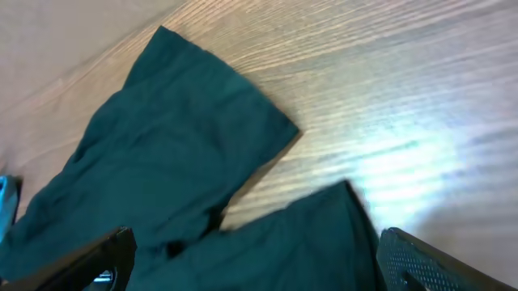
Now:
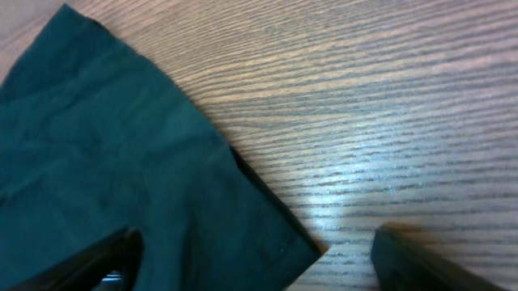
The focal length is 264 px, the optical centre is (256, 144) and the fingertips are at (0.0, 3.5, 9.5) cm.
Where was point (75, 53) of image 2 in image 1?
[167, 53]
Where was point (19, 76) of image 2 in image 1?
[137, 70]
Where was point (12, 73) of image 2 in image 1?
[133, 69]
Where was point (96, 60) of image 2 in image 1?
[179, 56]
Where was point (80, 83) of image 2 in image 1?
[173, 70]
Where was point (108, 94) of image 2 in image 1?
[189, 74]
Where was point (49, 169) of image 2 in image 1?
[162, 118]
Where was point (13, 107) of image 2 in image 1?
[137, 88]
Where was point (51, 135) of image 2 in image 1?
[162, 100]
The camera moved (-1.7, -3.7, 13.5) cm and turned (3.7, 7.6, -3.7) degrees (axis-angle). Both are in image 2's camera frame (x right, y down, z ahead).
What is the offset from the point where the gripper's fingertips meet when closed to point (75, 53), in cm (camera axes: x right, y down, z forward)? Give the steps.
Match in image 1: (167, 53)
Lens distortion: small
Without the rotation = (167, 53) rotated by (-3.7, -7.6, 3.7) degrees = (134, 61)
Disparity in x = 134 − 75 = 59 px
Pixels from centre = 134 − 256 = -122 px
Depth = (focal length × move right − pixels from centre × move ahead) / disparity = (264 × (-1.7) − (-122) × 13.5) / 59 = (-448.8 − (-1647)) / 59 = 1198.2 / 59 = 20.3 cm
Right of the camera ≈ -14.1 cm
Down from the camera ≈ -7.1 cm
From the fingertips = (right, down, depth) − fingertips = (-14.1, -7.1, 20.3) − (0.0, 3.5, 9.5) = (-14.1, -10.6, 10.8) cm
Between the fingers? no
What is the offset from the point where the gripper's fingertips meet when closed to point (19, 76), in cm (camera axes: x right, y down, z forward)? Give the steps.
Match in image 1: (137, 70)
Lens distortion: small
Without the rotation = (137, 70) rotated by (-3.7, -7.6, 3.7) degrees = (99, 75)
Disparity in x = 99 − 19 = 80 px
Pixels from centre = 99 − 256 = -157 px
Depth = (focal length × move right − pixels from centre × move ahead) / disparity = (264 × (-1.7) − (-157) × 13.5) / 80 = (-448.8 − (-2119.5)) / 80 = 1670.7 / 80 = 20.9 cm
Right of the camera ≈ -19.1 cm
Down from the camera ≈ -5.5 cm
From the fingertips = (right, down, depth) − fingertips = (-19.1, -5.5, 20.9) − (0.0, 3.5, 9.5) = (-19.1, -9.0, 11.4) cm
Between the fingers? no
